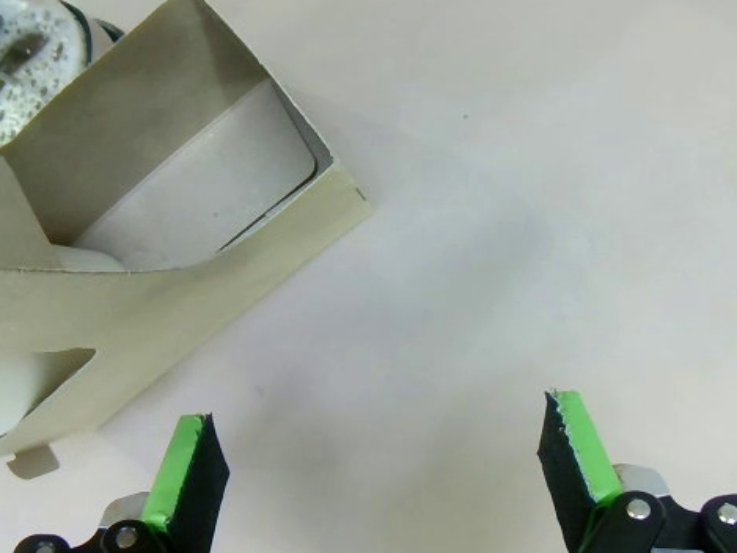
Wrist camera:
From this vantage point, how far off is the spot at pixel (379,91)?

Somewhere near 24.8 cm.

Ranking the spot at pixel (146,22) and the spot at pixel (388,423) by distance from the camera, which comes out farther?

I think the spot at pixel (388,423).

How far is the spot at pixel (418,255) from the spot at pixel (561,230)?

6.3 cm or so.

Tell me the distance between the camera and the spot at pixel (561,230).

That's 23.4 cm.

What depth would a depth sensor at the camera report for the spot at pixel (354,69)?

About 25.0 cm from the camera.

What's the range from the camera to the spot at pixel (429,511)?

Looks like 23.5 cm.

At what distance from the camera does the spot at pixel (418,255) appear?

It's 24.2 cm away.

